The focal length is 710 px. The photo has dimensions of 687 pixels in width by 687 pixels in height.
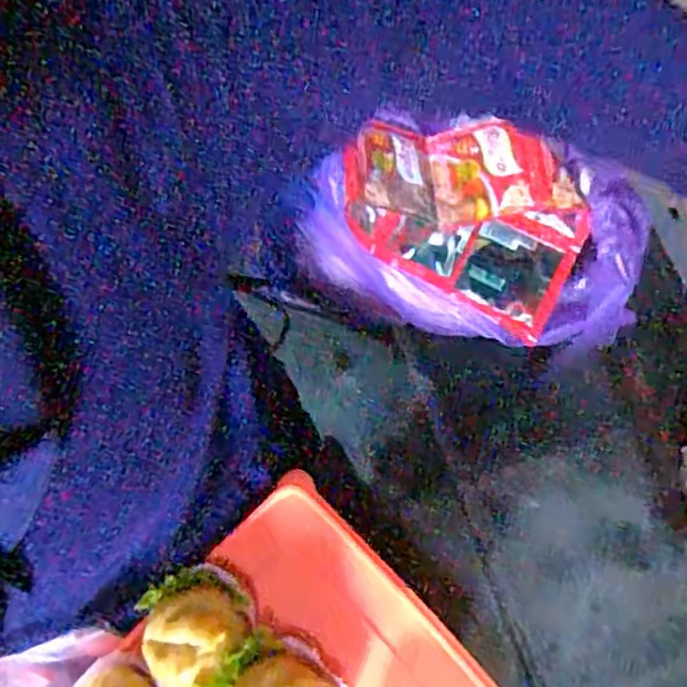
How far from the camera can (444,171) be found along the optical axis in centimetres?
54.4

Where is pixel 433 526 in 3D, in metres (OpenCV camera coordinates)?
(0.083, 0.169, 0.653)

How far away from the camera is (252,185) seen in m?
0.598

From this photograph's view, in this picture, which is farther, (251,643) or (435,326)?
(435,326)

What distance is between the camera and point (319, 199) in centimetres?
59.2

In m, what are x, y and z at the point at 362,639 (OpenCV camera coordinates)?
(0.012, 0.184, 0.441)

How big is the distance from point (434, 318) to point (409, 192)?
115 mm

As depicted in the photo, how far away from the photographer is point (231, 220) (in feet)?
2.039

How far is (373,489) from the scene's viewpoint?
664 millimetres

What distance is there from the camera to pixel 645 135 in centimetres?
49.3

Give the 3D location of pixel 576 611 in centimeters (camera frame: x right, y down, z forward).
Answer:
(20.1, 23.1, 61.0)

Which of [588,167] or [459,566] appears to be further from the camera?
[459,566]

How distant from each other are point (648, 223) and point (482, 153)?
13.1cm

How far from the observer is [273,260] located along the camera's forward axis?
2.073 feet

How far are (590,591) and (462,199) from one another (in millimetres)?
356

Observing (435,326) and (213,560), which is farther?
(435,326)

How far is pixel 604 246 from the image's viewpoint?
53.0cm

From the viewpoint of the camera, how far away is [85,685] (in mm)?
450

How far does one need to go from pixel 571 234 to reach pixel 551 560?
0.954ft

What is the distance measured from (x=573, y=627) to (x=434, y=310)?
11.70 inches

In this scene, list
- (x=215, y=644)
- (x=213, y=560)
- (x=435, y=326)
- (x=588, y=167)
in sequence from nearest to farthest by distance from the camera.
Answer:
1. (x=215, y=644)
2. (x=213, y=560)
3. (x=588, y=167)
4. (x=435, y=326)

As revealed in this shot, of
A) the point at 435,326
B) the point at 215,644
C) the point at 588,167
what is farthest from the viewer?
the point at 435,326

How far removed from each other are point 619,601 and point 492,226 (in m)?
0.340
